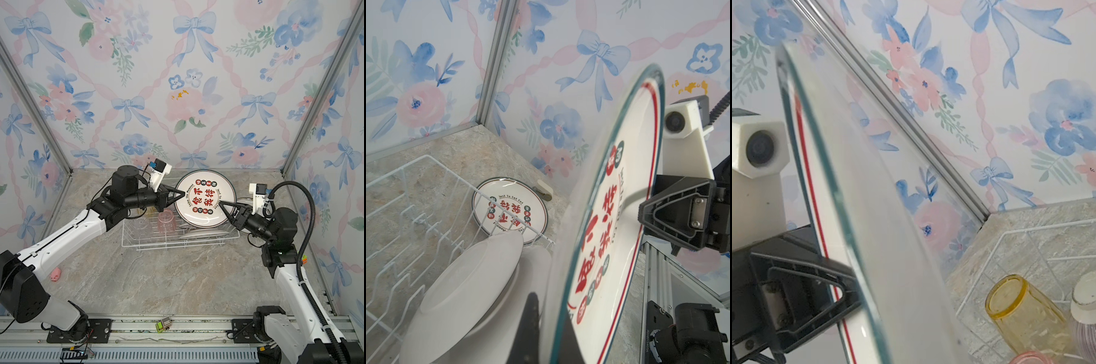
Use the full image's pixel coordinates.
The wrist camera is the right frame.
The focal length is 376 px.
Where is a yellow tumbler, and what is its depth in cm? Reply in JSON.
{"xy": [1023, 314], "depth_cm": 44.4}
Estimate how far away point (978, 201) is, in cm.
100.2
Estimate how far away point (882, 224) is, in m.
0.085
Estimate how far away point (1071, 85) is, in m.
0.589
